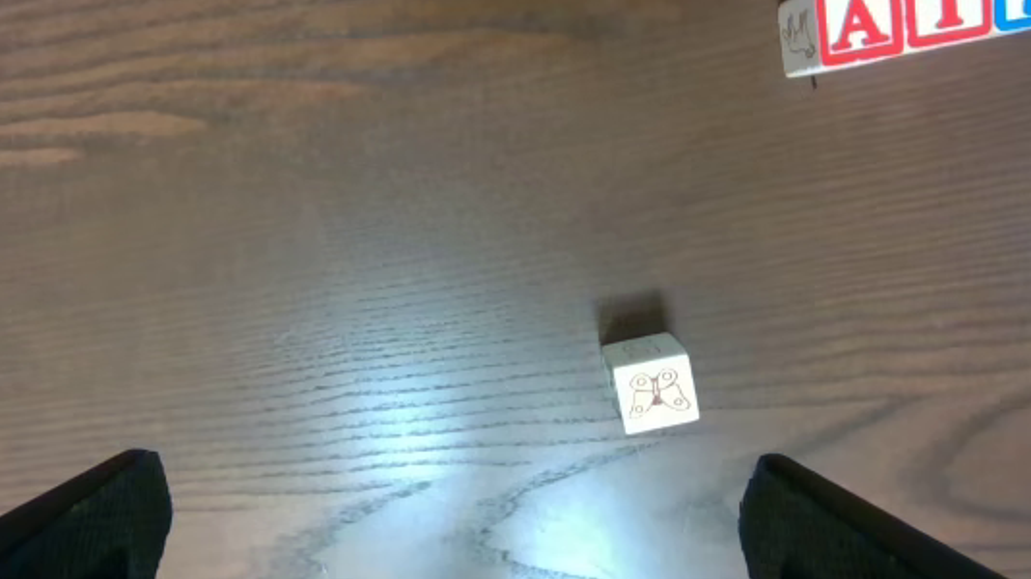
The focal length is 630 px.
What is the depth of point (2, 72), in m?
0.277
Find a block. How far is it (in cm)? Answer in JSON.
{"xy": [647, 359], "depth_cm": 24.7}
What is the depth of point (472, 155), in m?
0.270
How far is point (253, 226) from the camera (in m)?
0.281
